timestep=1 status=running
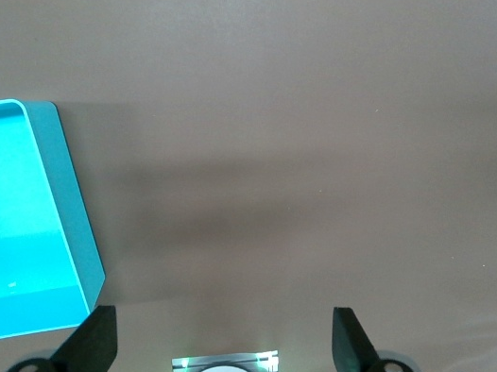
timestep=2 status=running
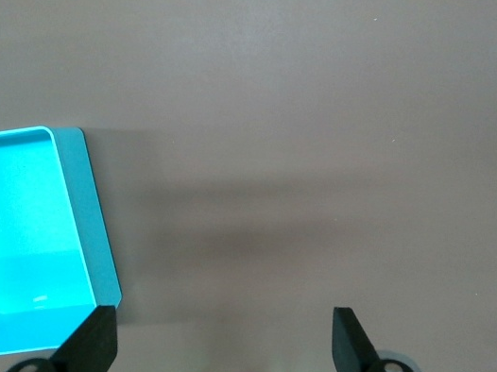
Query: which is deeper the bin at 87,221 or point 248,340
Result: point 248,340
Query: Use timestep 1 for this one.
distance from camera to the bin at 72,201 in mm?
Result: roughly 531 mm
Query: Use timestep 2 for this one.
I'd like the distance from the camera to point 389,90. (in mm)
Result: roughly 545 mm
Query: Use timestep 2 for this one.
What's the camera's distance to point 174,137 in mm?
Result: roughly 567 mm
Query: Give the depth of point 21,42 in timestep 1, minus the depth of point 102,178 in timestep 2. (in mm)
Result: -84 mm
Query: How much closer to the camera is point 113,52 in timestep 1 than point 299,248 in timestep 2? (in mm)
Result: 96 mm
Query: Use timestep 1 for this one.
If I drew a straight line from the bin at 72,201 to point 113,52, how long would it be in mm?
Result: roughly 222 mm
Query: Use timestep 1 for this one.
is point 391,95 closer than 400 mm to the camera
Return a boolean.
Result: false
